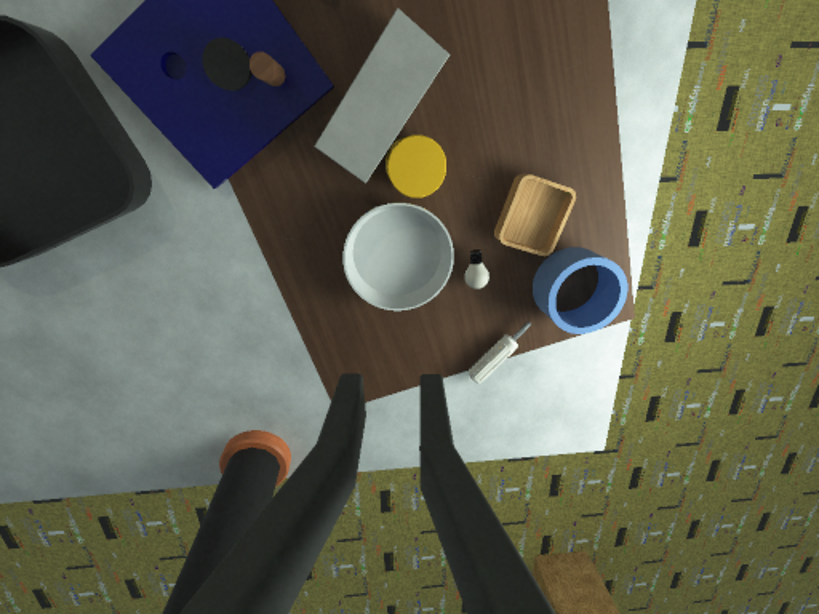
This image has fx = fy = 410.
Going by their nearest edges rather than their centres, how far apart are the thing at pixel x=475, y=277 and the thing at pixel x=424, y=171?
3 in
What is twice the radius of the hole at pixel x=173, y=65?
1 in
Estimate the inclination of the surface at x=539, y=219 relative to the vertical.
90 deg
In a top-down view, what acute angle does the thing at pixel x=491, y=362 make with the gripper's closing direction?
48 deg
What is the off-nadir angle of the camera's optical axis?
23 deg
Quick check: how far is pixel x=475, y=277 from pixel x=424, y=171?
5 in
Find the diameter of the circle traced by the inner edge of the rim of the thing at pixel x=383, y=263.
5 in
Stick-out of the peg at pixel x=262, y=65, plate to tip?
2 in
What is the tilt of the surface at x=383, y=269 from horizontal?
0 deg
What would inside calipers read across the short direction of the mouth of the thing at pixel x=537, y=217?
2 in
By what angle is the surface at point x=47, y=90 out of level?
0 deg
